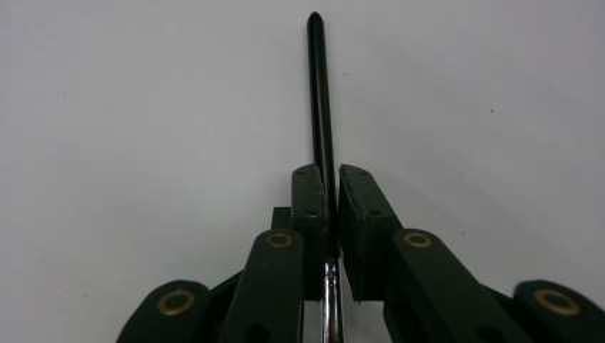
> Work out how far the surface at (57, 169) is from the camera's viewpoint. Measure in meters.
Roughly 0.113m.
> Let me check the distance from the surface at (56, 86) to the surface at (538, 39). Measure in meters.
Roughly 0.209m.
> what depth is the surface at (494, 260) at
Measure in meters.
Roughly 0.111m.
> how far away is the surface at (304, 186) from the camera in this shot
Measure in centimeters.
Roughly 8.3cm.
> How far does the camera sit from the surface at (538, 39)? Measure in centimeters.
Roughly 14.2cm.
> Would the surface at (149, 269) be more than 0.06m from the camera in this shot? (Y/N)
Y.
